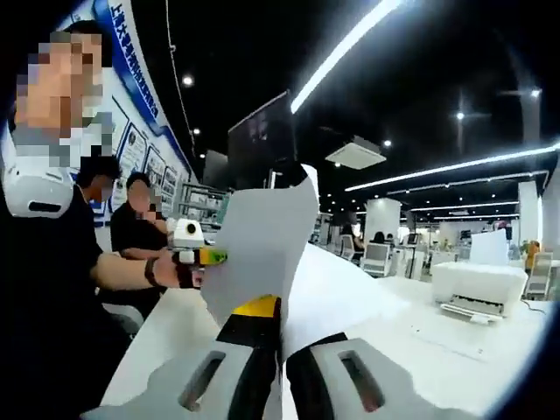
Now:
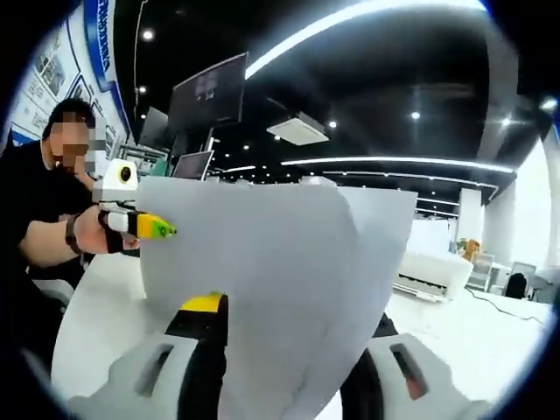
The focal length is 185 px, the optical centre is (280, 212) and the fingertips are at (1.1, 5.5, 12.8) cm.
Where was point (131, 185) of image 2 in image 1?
[197, 236]
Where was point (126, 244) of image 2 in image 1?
[195, 279]
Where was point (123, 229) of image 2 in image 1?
[190, 262]
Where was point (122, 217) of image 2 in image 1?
[189, 253]
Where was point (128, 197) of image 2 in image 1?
[195, 244]
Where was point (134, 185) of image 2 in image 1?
[199, 236]
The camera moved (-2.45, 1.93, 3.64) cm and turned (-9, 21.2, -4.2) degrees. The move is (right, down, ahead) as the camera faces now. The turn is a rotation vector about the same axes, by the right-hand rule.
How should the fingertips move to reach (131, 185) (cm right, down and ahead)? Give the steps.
Same point in image 1: (197, 236)
Lens distortion: too large to triangulate
Depth by eye: about 20.9 cm
Right of the camera: about -22.4 cm
Down from the camera: about -4.0 cm
From the fingertips = (right, down, depth) - fingertips = (-22.4, -4.0, 20.9) - (1.1, 5.5, 12.8) = (-23.5, -9.5, 8.1) cm
Between the fingers? no
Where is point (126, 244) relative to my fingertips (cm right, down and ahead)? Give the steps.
Same point in image 1: (195, 279)
Lens distortion: too large to triangulate
Depth by eye: about 21.3 cm
Right of the camera: about -24.4 cm
Down from the camera: about 5.1 cm
From the fingertips = (right, down, depth) - fingertips = (-24.4, 5.1, 21.3) - (1.1, 5.5, 12.8) = (-25.5, -0.4, 8.5) cm
Between the fingers? no
